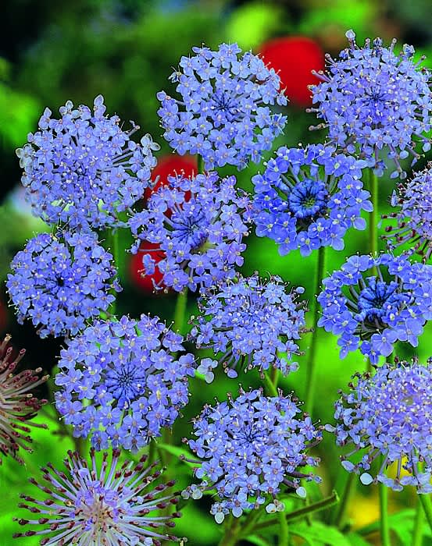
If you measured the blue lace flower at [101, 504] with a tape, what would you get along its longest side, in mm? 58mm
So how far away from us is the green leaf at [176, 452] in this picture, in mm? 515mm
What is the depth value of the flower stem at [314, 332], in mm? 499mm
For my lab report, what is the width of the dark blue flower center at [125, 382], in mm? 17mm
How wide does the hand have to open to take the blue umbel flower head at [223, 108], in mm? 51mm
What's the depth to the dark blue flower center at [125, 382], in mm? 468mm
